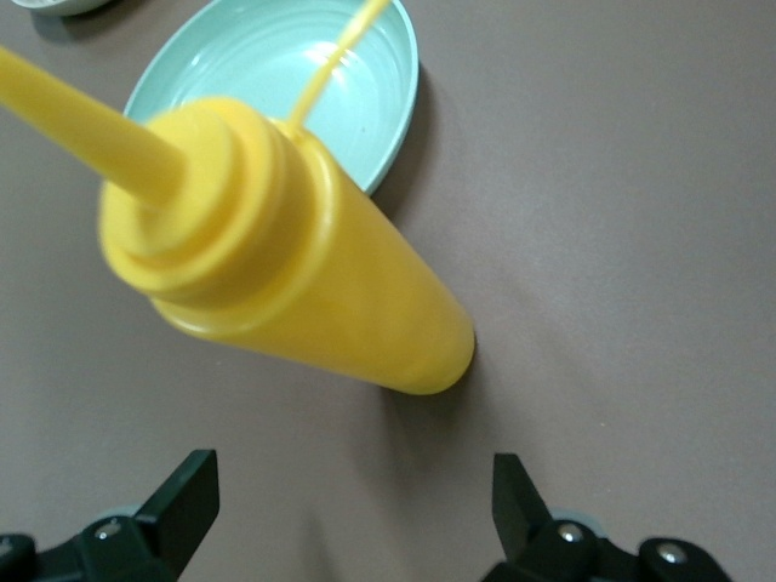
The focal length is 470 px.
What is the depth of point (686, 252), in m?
0.189
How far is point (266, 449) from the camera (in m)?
0.227
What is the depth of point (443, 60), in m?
0.258
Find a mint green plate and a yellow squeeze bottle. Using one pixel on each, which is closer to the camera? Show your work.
Mint green plate: at (255, 51), depth ~ 30.3 cm
Yellow squeeze bottle: at (235, 223), depth ~ 7.3 cm
Comparison: 7.3 < 30.3
Closer: yellow squeeze bottle
